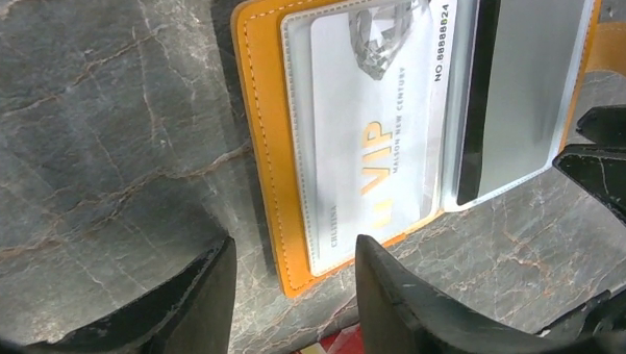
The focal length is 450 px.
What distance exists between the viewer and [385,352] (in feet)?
0.30

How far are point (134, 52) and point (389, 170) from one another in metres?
0.09

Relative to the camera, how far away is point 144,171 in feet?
0.41

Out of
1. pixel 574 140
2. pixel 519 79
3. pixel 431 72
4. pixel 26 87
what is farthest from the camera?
pixel 574 140

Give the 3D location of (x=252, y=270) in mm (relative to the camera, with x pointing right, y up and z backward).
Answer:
(-22, -34, -160)

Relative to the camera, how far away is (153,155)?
124mm

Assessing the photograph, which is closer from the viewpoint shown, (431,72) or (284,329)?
(431,72)

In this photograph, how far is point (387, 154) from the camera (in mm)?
154

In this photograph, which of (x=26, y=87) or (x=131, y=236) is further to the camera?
(x=131, y=236)

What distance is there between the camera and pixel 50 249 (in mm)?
120

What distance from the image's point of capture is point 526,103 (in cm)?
17.9

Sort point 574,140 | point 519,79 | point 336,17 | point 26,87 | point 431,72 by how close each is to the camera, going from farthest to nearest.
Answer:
point 574,140 > point 519,79 > point 431,72 > point 336,17 > point 26,87

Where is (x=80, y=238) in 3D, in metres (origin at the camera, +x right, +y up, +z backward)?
(-0.065, -0.017, -0.123)

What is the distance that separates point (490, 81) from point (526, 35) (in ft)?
0.07

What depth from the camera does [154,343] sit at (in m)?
0.07

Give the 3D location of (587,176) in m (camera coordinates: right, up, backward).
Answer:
(0.110, 0.000, -0.183)

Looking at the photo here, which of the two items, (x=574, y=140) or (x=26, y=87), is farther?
(x=574, y=140)

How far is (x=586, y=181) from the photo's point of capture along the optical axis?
18.5 centimetres

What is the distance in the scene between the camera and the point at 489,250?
0.24 meters

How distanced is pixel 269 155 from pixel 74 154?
0.171ft

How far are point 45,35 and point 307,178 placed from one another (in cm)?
7.9

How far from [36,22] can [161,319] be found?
7.0cm

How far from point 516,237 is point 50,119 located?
0.761 feet
